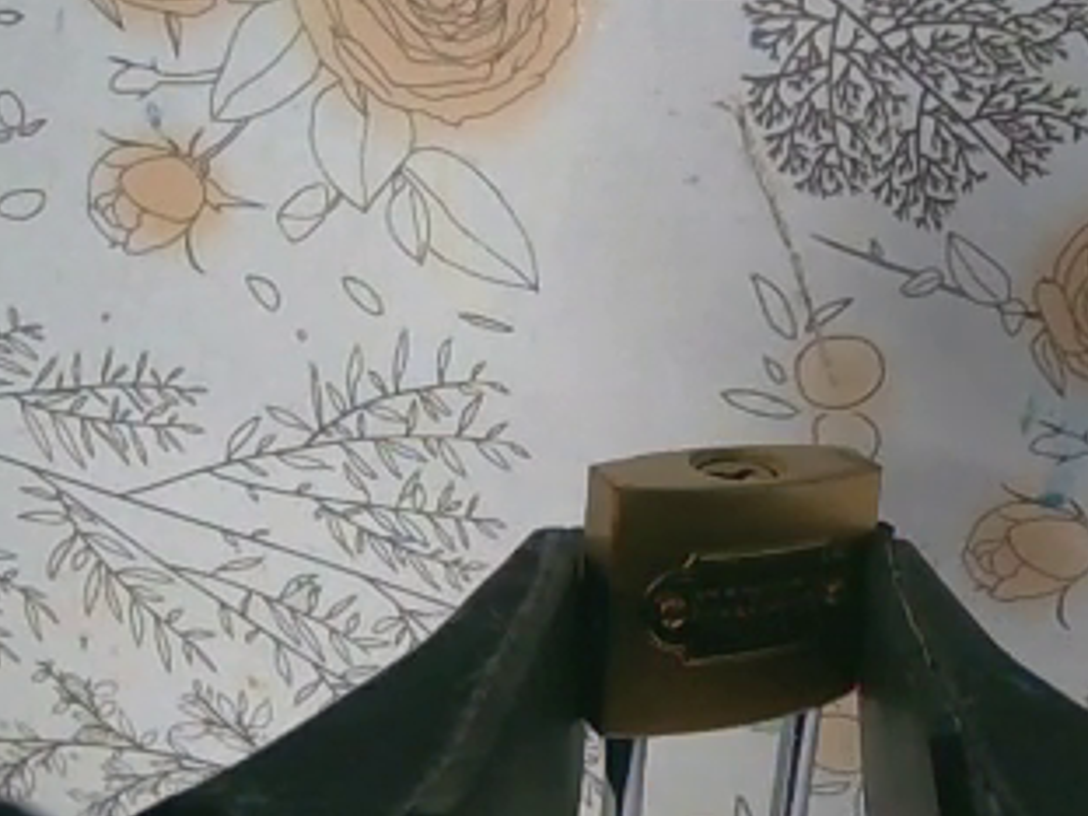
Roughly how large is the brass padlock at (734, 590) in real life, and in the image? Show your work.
Actual size ~ 2.7 cm
Edges: (731, 450), (737, 723)
Size in the image = sqrt((737 - 731)**2 + (723 - 450)**2) = 273 px
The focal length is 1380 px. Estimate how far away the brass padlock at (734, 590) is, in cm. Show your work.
Depth = focal length * actual size / size in the image = 1380 * 2.7 / 273 = 13.6 cm
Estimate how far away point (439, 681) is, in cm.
9.8
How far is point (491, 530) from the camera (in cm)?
21.2
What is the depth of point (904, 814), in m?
0.074
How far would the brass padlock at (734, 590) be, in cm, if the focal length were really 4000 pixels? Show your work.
Depth = focal length * actual size / size in the image = 4000 * 2.7 / 273 = 39.6 cm
